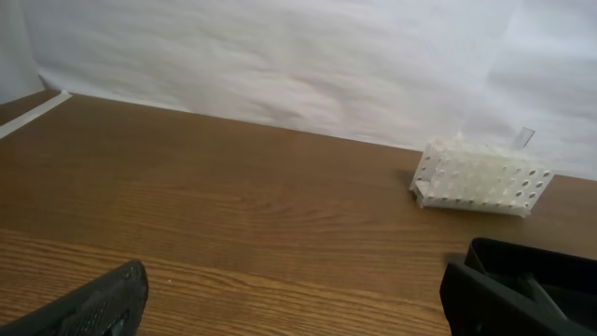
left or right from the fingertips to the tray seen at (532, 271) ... right
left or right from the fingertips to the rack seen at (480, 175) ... right
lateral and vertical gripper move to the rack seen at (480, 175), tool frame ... 26 centimetres right, then 13 centimetres down
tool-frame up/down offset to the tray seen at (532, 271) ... 18 centimetres down
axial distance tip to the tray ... 20 centimetres
